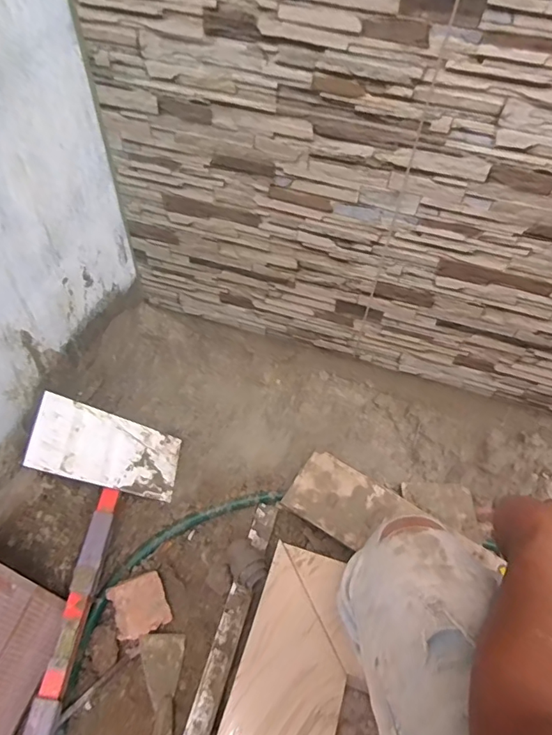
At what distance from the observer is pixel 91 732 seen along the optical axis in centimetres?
61.4

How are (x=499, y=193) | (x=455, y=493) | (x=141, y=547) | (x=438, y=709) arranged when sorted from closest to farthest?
(x=438, y=709) < (x=499, y=193) < (x=141, y=547) < (x=455, y=493)

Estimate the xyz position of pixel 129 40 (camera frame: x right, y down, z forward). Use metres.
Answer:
(-0.164, -0.366, 0.555)

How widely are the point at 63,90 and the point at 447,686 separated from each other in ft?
2.363

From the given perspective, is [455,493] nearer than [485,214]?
No

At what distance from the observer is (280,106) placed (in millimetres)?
563

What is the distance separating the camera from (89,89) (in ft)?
1.998

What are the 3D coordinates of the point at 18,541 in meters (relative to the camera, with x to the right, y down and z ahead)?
(-0.379, 0.257, 0.702)

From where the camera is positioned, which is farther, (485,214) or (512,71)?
(485,214)

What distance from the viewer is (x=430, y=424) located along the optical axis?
2.937ft

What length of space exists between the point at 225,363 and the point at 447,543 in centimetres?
54.8

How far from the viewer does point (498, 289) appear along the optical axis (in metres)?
0.654

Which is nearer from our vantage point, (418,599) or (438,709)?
(438,709)

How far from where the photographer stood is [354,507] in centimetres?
79.6

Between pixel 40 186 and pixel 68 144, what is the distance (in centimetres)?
6.8

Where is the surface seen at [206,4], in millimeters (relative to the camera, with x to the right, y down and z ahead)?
(-71, -369, 506)

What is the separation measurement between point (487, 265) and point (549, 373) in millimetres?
222

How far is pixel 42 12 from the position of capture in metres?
0.512

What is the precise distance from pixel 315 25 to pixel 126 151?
0.987ft

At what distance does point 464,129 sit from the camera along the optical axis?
523 mm

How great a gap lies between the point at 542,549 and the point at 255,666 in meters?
0.338

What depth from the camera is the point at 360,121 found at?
54.8cm

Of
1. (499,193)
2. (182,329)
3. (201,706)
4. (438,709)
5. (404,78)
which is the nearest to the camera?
(438,709)
